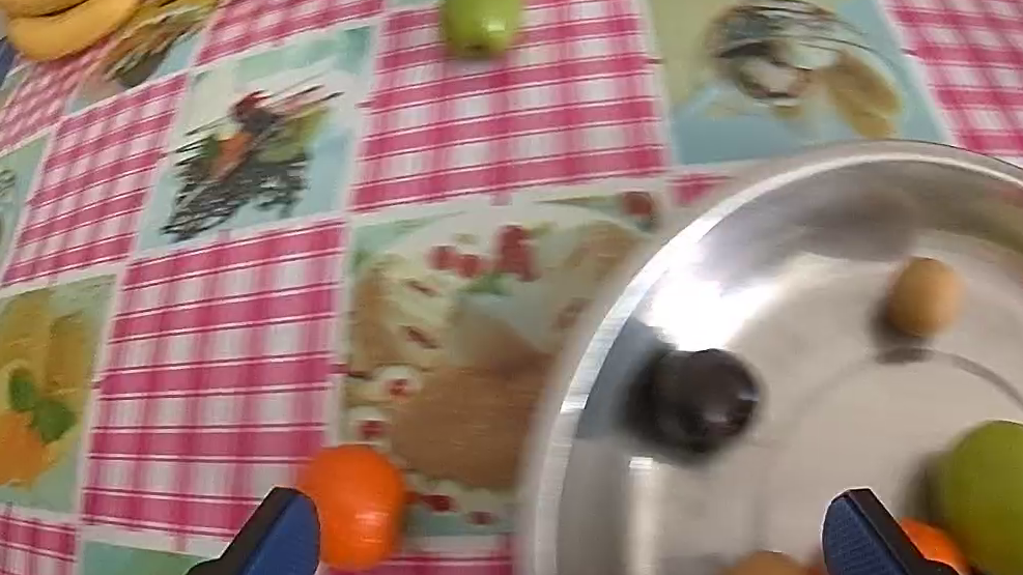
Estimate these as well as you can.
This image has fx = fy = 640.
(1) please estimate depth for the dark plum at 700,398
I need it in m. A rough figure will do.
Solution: roughly 0.17 metres
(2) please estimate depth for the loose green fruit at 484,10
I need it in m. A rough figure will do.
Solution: roughly 0.24 metres
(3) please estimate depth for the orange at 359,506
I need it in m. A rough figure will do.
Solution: roughly 0.16 metres
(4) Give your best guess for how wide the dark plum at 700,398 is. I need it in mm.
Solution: roughly 33 millimetres
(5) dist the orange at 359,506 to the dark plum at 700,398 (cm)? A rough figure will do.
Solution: roughly 10 centimetres
